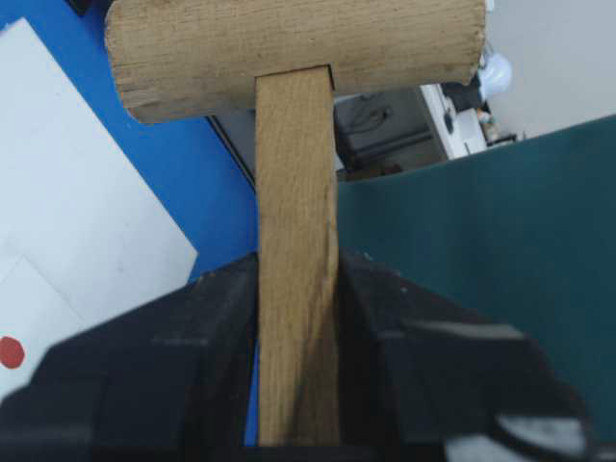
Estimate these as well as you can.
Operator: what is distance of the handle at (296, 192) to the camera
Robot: 0.143 m
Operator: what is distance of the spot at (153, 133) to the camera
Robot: 0.514 m
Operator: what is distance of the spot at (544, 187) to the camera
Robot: 0.542 m
